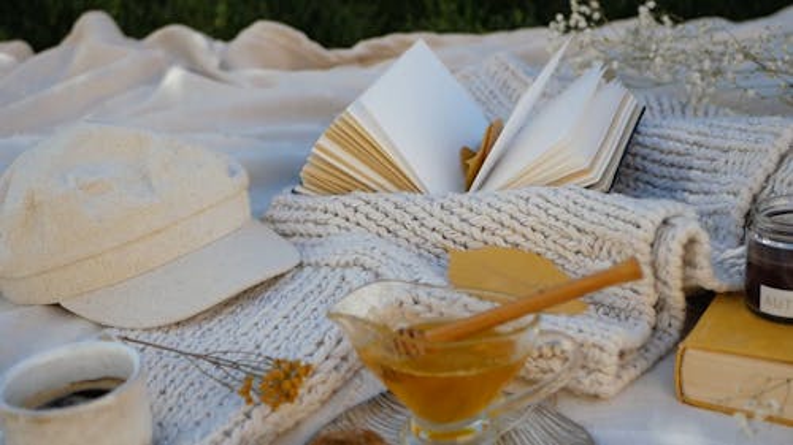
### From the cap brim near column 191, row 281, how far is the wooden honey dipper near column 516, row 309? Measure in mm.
approximately 305 millimeters

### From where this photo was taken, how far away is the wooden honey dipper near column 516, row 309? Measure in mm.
approximately 917 millimeters

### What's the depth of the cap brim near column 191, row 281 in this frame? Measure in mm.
approximately 1135 millimeters

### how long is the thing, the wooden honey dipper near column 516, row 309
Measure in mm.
approximately 143 millimeters

